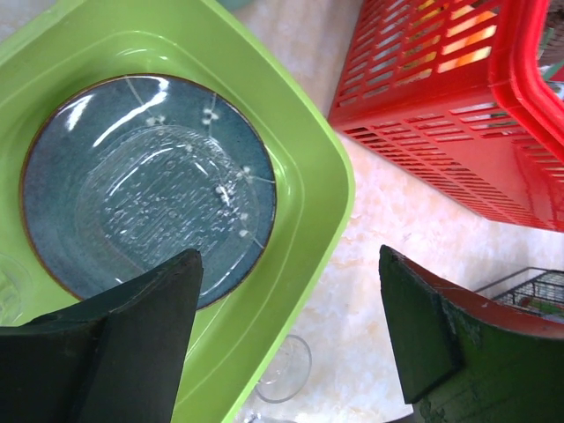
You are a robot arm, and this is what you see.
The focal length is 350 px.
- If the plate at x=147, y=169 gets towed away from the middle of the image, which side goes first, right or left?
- Left.
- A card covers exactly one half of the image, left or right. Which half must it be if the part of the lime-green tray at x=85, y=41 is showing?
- Right.
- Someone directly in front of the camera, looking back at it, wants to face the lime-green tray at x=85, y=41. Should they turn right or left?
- Right.
